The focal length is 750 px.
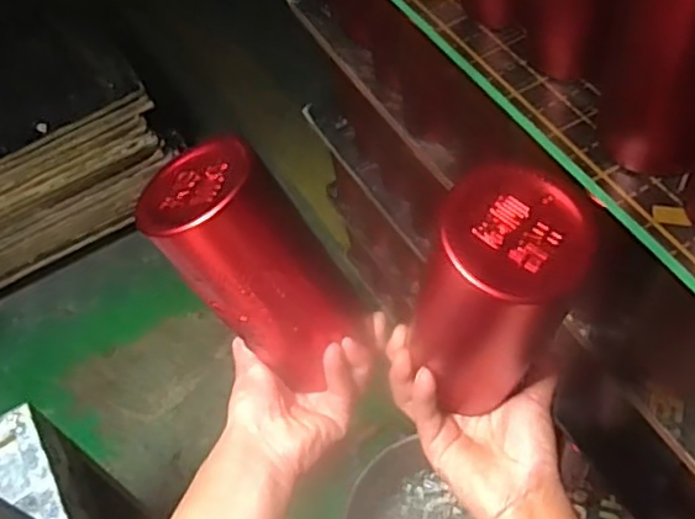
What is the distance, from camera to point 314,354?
1.723 feet

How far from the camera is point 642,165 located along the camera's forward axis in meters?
0.521

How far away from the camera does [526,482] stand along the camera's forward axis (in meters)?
0.461

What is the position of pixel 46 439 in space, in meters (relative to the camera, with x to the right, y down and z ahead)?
(-0.330, 0.197, 0.845)

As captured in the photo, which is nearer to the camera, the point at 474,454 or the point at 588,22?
the point at 474,454

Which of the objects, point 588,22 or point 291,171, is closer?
point 588,22

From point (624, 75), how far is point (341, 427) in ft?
1.029

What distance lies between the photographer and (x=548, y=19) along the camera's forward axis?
576 millimetres

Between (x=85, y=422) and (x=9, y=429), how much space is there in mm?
774

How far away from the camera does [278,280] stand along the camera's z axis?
466 millimetres

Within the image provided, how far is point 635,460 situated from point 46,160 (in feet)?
4.135

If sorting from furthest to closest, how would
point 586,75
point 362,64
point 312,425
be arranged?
point 362,64 → point 586,75 → point 312,425

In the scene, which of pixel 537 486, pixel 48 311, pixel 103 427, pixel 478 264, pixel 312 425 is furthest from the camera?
pixel 48 311

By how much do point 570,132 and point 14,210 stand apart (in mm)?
1342

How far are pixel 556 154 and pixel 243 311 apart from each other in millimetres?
263

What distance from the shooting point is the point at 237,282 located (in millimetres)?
463

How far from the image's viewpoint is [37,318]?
1796 millimetres

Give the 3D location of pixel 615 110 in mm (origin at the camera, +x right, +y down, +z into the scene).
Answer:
(195, -109, 532)

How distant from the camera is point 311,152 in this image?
1888 mm

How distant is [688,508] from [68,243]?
135.8 centimetres

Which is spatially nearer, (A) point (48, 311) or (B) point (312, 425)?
(B) point (312, 425)

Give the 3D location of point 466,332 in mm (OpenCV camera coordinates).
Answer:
(68, 42, 428)

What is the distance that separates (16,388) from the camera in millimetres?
1780
